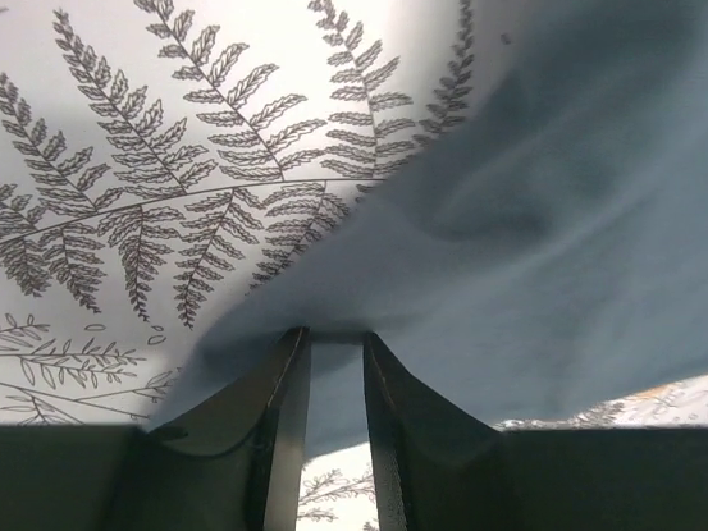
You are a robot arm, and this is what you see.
When you look at this picture and think about how far things are from the camera, which would you say is nearer, the point at (684, 214) or the point at (136, 214)?
The point at (136, 214)

How far apart, point to point, are the point at (356, 183) and the point at (684, 214)?
About 12.3 centimetres

is the point at (300, 133) further away than 5.6 centimetres from cam
Yes

The point at (304, 500) is how far from the camera?
About 21.0 centimetres

